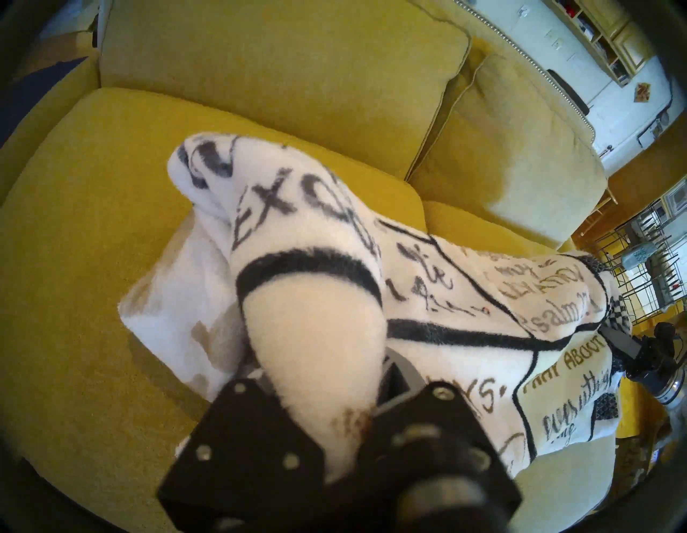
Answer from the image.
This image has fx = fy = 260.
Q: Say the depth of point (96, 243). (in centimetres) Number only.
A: 20.5
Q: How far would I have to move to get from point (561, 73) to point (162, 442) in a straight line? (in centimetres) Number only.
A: 295.3
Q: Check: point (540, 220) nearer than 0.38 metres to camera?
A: Nope.
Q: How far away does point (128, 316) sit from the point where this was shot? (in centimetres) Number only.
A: 13.2
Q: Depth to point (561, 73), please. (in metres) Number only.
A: 1.610
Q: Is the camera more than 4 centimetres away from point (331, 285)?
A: Yep.
